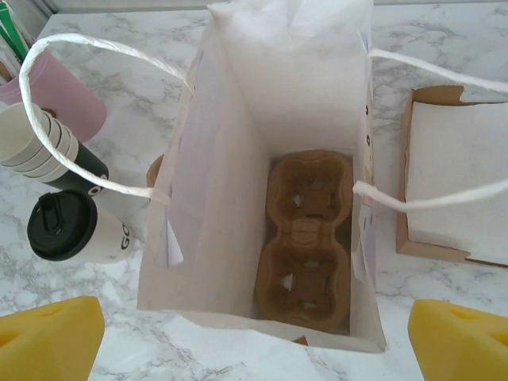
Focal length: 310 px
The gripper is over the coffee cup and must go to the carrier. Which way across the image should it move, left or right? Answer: Right
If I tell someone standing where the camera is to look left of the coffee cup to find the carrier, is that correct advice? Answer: No
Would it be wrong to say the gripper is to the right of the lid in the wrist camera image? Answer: No
